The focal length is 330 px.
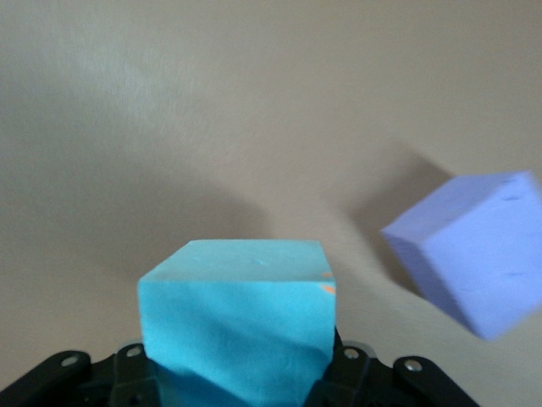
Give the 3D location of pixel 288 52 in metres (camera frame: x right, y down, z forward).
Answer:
(0.009, -0.099, 0.209)

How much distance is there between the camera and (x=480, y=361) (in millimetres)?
223

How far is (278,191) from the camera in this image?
0.699 ft

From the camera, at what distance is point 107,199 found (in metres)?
0.210

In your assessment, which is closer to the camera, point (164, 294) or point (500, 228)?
point (164, 294)

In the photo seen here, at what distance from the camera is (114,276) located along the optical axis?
212 millimetres

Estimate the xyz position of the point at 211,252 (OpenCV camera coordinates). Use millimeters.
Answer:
(-25, 18, 129)

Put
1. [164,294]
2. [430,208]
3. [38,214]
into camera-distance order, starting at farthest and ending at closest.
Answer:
[38,214], [430,208], [164,294]

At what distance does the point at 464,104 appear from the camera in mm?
214

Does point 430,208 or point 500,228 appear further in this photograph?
point 430,208

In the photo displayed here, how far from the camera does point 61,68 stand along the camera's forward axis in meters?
0.205

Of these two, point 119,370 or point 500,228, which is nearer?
point 119,370

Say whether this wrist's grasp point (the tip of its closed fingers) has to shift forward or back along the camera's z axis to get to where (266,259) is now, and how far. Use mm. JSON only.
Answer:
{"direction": "back", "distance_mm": 45}

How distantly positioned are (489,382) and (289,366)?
203 millimetres

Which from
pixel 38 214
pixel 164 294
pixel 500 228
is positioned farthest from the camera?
pixel 38 214

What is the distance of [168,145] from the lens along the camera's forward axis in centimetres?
21.0

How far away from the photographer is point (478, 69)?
0.700ft

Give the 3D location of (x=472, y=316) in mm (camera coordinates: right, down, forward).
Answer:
(97, 53, 158)

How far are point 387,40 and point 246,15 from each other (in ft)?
0.303

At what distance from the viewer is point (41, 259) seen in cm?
21.0

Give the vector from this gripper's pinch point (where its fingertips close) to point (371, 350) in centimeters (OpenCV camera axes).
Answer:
(7.4, 3.1, 4.7)

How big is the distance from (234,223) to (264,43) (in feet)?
0.382

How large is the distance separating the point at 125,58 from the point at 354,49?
146 mm

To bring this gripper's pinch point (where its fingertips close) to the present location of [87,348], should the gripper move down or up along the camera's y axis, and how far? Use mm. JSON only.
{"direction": "down", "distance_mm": 31}

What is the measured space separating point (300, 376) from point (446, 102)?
0.643ft

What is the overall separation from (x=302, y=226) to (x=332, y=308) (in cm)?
11.9

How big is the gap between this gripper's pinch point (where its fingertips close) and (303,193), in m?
0.091
